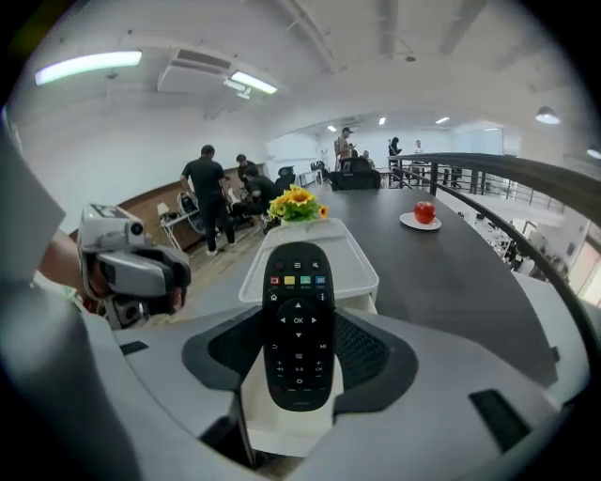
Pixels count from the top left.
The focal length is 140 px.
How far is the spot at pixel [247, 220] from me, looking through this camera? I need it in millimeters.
approx. 3372 mm

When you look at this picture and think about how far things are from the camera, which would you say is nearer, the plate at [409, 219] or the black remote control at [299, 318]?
the black remote control

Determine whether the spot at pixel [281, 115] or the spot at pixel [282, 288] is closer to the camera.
the spot at pixel [282, 288]

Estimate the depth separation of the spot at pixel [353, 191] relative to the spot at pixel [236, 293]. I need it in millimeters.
approx. 738 mm

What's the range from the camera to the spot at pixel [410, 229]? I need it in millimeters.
approx. 419 mm

